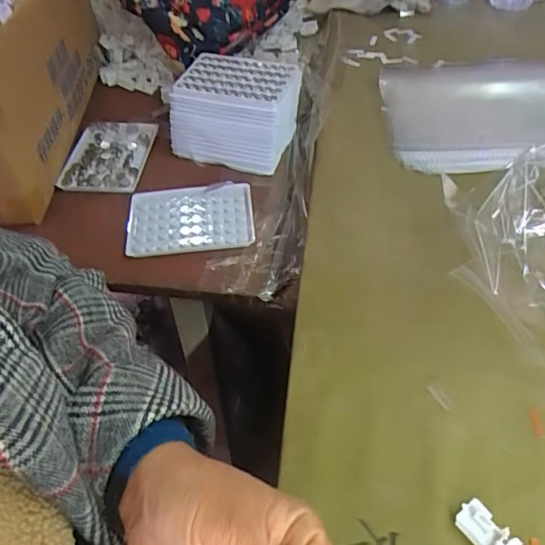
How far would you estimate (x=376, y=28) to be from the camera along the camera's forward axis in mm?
737

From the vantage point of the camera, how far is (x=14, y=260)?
0.329 meters

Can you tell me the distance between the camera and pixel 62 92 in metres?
0.609

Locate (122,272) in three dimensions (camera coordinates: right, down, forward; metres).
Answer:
(-0.145, 0.000, 0.508)

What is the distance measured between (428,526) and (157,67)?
0.665 m

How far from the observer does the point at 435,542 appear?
0.311 metres

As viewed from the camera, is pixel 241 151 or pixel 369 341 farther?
pixel 241 151

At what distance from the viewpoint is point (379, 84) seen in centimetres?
63.7

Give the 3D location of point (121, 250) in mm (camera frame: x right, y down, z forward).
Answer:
(-151, -22, 525)

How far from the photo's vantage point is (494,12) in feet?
2.542

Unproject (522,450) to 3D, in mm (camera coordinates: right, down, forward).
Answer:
(164, 117, 345)

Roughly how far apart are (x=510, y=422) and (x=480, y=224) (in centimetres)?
15.2

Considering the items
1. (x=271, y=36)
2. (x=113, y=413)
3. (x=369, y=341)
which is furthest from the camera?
(x=271, y=36)

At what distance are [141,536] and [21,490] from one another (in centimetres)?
6.3

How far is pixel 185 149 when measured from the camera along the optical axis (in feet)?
2.012

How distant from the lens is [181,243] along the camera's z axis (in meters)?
0.532

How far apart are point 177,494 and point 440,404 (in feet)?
0.663

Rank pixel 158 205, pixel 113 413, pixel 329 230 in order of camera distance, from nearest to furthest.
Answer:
pixel 113 413
pixel 329 230
pixel 158 205

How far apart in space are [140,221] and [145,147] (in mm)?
130

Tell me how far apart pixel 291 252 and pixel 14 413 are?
0.336 m

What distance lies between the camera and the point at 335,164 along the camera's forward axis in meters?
0.549

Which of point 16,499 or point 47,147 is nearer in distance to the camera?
point 16,499

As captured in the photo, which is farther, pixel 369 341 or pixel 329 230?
pixel 329 230
